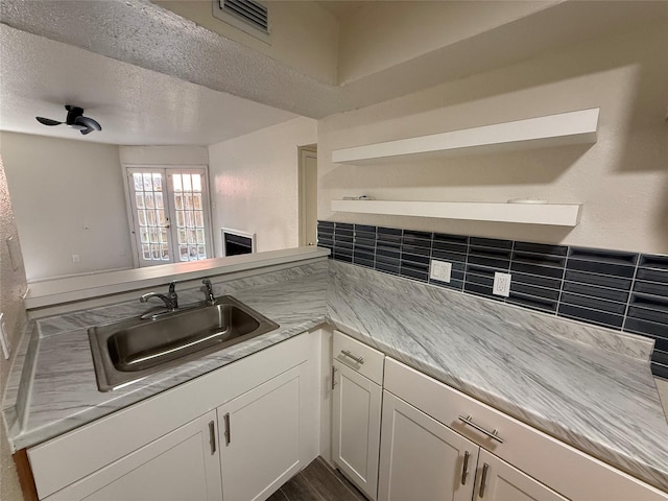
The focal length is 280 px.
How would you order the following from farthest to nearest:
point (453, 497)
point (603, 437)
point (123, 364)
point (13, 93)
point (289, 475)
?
point (13, 93) → point (289, 475) → point (123, 364) → point (453, 497) → point (603, 437)

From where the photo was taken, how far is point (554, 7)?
842 mm

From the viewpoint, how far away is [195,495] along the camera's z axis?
100 centimetres

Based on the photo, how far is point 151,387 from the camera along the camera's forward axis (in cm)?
83

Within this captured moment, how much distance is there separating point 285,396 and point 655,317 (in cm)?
141

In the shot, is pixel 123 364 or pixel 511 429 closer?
pixel 511 429

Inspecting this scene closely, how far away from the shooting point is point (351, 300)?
1.52m

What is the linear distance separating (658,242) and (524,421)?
76 centimetres

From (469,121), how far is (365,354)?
1.16 m

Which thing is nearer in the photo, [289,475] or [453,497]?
[453,497]

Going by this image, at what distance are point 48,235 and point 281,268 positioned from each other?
5.12 metres

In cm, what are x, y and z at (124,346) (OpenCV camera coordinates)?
(-88, 40, 116)

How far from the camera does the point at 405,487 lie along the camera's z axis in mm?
1102

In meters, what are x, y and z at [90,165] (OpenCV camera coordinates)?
(-4.23, -1.47, 4.78)

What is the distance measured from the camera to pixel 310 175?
317 centimetres

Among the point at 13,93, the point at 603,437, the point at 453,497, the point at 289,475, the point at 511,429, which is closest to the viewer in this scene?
the point at 603,437

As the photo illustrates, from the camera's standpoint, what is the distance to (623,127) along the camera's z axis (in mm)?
947

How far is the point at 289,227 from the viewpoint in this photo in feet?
10.8

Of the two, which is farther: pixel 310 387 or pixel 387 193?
pixel 387 193

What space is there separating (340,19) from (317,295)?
1.43 m

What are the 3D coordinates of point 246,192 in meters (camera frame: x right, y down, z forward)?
(-1.28, -0.85, 4.05)

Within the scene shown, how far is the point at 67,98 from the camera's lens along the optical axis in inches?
100

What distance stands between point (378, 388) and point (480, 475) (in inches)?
16.2
